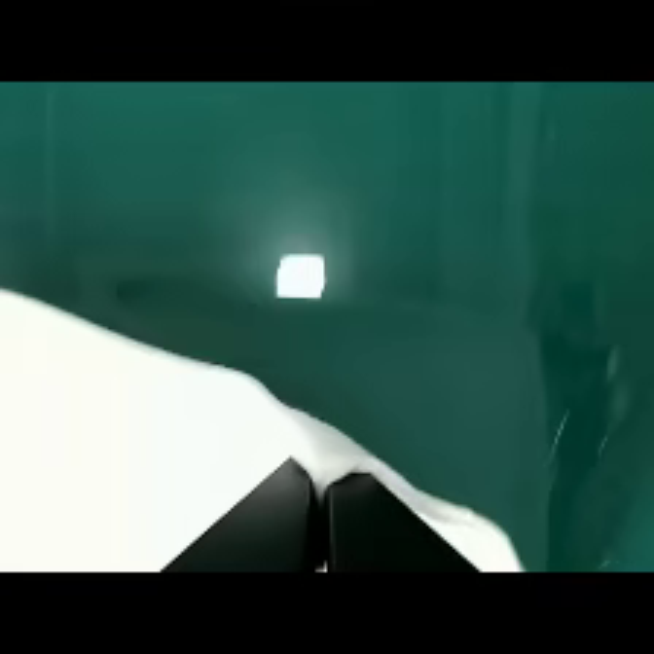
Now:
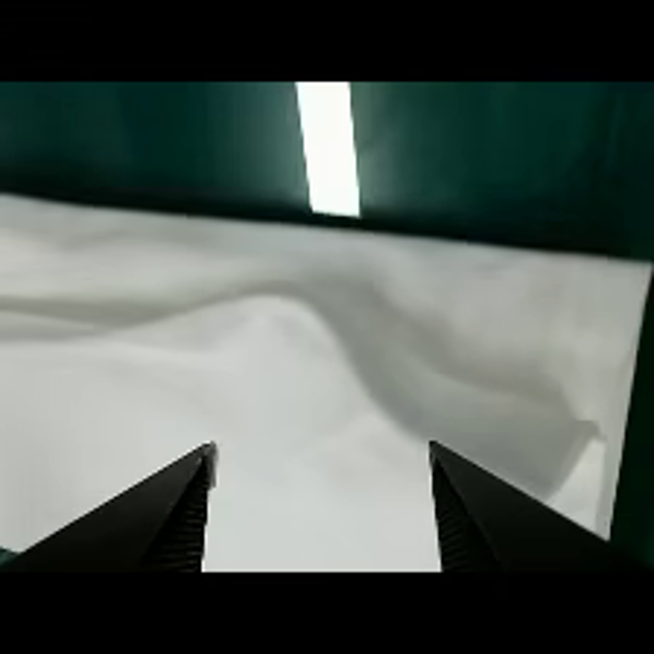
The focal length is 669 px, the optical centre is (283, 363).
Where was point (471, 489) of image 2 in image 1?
on the gripper
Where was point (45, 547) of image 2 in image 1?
on the gripper
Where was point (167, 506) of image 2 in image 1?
on the gripper
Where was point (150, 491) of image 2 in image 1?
on the gripper
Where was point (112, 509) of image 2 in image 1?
on the gripper
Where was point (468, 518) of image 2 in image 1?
on the gripper
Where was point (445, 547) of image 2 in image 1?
on the gripper
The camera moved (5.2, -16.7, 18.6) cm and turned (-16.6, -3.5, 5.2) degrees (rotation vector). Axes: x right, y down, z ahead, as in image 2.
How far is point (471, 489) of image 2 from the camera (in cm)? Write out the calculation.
Same point in image 1: it moves with the camera, so can't triangulate
Depth ≈ 13.5 cm
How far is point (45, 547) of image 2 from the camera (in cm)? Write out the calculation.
Same point in image 1: it moves with the camera, so can't triangulate
Depth ≈ 11.3 cm
